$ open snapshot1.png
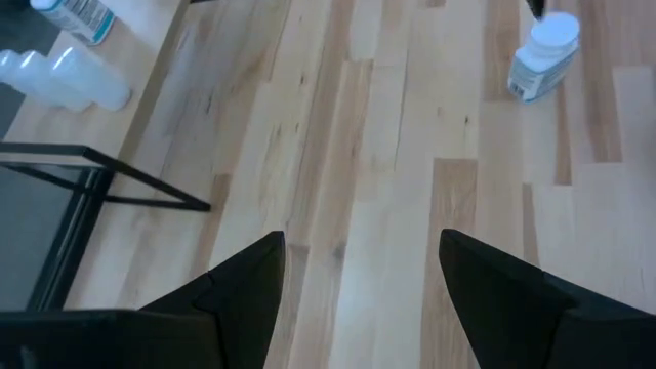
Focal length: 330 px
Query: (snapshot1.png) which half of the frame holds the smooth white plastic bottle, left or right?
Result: left
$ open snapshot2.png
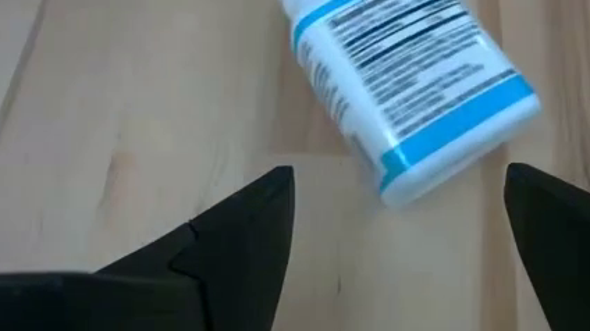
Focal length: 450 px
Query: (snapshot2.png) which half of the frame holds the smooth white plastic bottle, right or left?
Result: right
